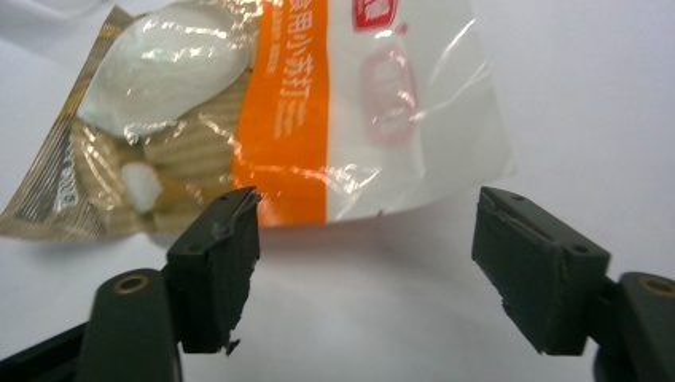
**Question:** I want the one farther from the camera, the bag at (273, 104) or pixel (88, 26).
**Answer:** pixel (88, 26)

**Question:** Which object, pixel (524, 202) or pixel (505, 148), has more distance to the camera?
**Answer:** pixel (505, 148)

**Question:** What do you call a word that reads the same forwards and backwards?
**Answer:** A palindrome

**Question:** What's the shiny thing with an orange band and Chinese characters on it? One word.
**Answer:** Packet

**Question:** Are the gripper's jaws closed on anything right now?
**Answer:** No, they're open.

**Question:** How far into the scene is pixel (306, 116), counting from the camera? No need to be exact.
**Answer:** approximately 14 cm

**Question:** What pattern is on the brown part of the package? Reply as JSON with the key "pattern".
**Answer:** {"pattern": "stripes"}

